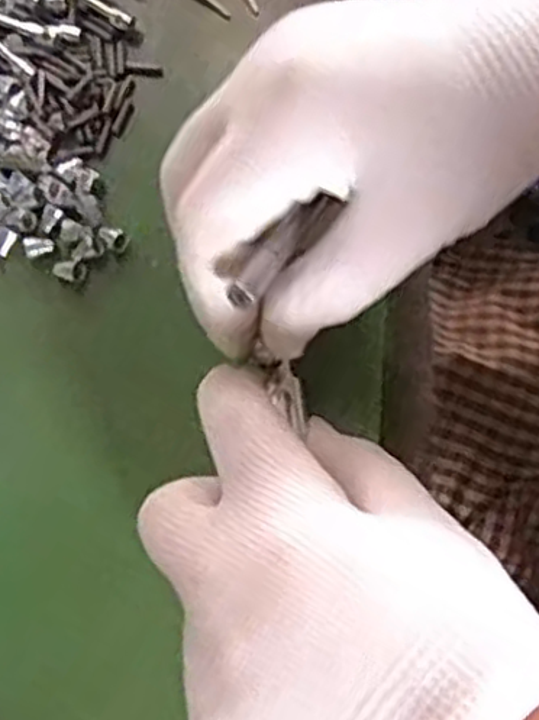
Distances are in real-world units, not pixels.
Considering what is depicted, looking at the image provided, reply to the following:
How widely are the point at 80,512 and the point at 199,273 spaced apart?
0.314 feet

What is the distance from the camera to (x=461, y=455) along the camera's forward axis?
40.6cm

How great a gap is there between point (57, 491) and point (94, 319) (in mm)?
57

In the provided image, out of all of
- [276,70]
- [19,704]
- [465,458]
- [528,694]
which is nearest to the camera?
[528,694]

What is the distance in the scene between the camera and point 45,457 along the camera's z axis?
0.298m

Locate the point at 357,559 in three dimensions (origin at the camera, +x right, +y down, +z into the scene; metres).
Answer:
(0.021, 0.046, 0.212)

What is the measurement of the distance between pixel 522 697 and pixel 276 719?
0.055 meters

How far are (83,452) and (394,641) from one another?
133 millimetres

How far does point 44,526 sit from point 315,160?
147mm

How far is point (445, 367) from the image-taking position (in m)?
0.388

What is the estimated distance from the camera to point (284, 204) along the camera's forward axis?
0.764 feet

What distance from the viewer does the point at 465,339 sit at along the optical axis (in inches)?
16.07

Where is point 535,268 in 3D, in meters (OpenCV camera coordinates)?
(0.130, -0.045, 0.434)

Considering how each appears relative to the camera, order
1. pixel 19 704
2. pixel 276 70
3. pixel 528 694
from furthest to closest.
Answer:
pixel 19 704
pixel 276 70
pixel 528 694

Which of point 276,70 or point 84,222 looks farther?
point 84,222

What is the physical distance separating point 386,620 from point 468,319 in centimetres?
23.7

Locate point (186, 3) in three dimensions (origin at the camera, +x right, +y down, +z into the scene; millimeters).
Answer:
(-29, -126, 318)

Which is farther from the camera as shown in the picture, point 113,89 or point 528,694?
point 113,89

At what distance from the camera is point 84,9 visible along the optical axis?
1.047 ft

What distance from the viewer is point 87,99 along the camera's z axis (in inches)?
12.34

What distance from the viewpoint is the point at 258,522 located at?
21.6 cm

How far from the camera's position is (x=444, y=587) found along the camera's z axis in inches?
8.46
